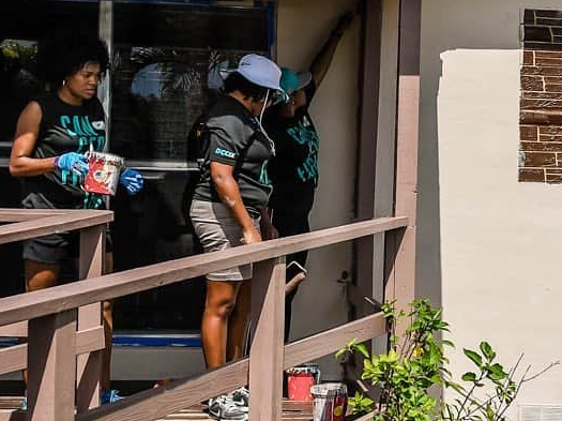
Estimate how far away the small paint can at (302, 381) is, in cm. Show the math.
Edge pixels: (304, 364), (304, 402)
Actual size ≈ 19.3 cm
Size in pixels = 402 - 364 = 38 px
Focal length ≈ 1150 px
Distance from the camera = focal length × actual size / size in pixels = 1150 × 19.3 / 38 = 584.1 cm
